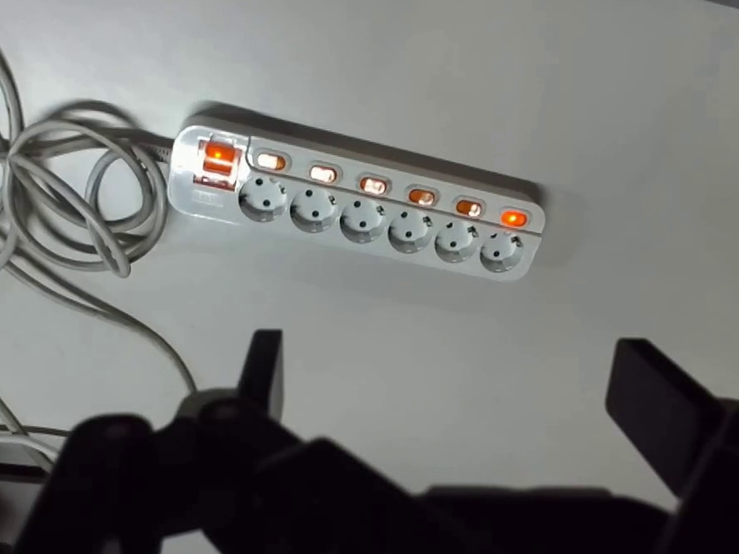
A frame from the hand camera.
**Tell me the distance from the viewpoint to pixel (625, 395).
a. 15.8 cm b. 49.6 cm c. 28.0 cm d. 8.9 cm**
a.

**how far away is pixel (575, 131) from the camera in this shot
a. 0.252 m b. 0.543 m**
b.

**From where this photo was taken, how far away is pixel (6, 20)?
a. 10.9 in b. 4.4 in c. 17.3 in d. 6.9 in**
c.

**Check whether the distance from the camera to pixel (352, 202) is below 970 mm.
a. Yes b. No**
a.

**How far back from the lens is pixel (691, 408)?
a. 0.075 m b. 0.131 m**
b.

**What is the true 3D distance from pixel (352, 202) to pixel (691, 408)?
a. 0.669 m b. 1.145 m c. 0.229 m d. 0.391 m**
d.

